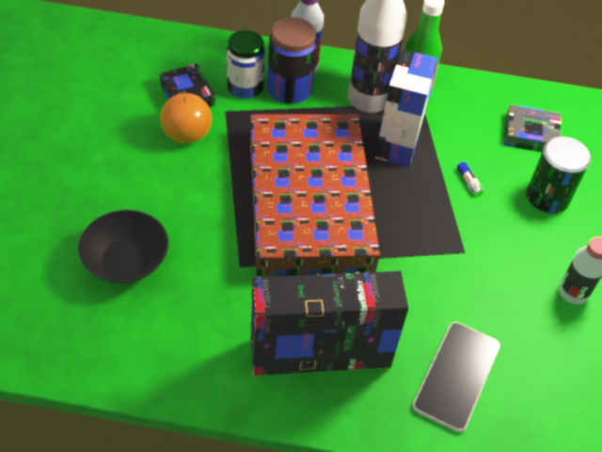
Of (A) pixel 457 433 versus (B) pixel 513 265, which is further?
(B) pixel 513 265

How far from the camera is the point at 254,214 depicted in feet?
4.365

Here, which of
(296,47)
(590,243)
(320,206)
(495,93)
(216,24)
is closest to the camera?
(590,243)

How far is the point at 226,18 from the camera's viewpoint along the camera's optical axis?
3.099m

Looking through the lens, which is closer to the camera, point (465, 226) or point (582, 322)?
point (582, 322)

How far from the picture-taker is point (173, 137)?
1.409m

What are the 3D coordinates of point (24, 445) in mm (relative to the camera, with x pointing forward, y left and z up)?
(2081, 667, -531)

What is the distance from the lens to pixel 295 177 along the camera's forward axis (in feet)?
4.431

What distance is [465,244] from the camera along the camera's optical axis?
4.442 ft

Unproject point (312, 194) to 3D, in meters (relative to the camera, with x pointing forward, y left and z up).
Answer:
(1.332, -0.018, 0.049)

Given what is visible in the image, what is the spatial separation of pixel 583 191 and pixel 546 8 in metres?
2.016

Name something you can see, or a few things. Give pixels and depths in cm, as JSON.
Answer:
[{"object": "jar", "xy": [292, 60], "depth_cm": 143.4}]

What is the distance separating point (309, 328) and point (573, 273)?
42.1 cm

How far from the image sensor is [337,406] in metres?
1.171

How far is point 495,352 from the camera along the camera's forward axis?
4.028 ft

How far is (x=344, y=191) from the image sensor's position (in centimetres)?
133.9

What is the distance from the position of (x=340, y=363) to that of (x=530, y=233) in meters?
0.408
